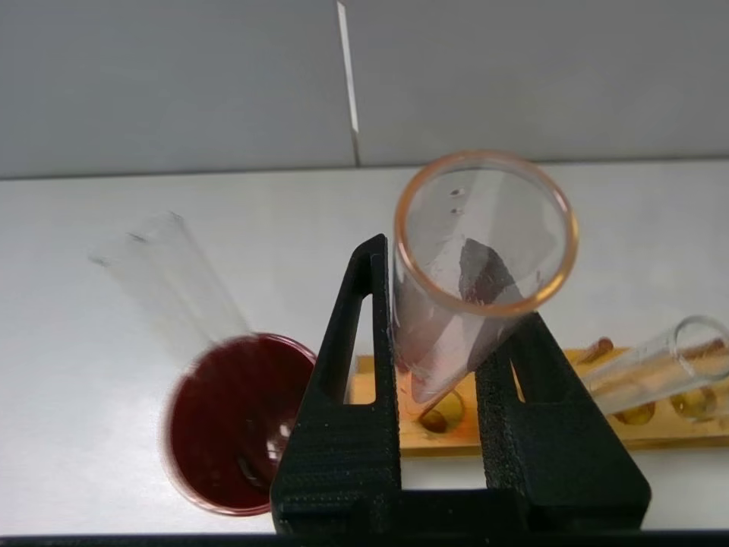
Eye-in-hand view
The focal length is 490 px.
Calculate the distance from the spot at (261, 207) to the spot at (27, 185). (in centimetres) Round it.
Around 20 cm.

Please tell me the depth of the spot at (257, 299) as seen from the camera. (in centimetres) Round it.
Around 35 cm.

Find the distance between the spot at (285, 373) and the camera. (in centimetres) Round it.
Around 26 cm.

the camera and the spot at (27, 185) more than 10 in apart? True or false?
True.

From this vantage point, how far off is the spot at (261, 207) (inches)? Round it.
Around 15 in.

